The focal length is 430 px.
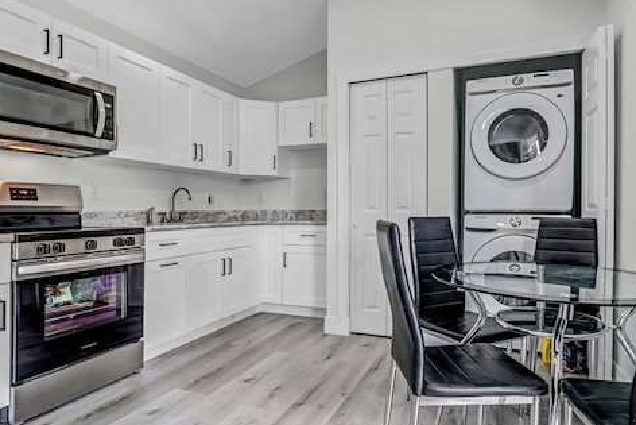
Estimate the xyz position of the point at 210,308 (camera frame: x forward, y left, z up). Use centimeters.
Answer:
(357, 89, -80)

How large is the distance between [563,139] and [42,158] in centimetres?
358

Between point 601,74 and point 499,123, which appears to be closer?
point 601,74

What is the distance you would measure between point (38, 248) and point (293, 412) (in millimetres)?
1538

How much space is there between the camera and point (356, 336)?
3590 mm

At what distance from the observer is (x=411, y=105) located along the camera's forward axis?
138 inches

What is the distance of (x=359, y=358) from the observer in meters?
3.04

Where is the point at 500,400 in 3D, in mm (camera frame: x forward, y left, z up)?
(1381, -600, -616)

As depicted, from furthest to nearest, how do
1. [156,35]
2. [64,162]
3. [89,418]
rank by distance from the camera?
[156,35], [64,162], [89,418]

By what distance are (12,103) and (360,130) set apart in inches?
94.3

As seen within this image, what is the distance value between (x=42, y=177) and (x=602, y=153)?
3.50m

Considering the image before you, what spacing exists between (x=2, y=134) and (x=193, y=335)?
75.9 inches

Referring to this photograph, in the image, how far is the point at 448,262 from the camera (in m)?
2.57

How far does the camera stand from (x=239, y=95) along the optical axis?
17.1 feet

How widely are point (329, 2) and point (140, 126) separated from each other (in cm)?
193

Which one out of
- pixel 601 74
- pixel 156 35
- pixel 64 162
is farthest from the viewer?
pixel 156 35

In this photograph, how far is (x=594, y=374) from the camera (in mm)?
2533

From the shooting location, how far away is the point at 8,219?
7.86 feet

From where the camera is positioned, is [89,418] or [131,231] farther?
[131,231]

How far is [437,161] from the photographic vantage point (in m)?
3.39

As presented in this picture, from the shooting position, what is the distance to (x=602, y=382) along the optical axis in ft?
4.48

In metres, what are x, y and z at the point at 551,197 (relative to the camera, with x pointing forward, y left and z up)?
(3.08, -1.67, 0.10)
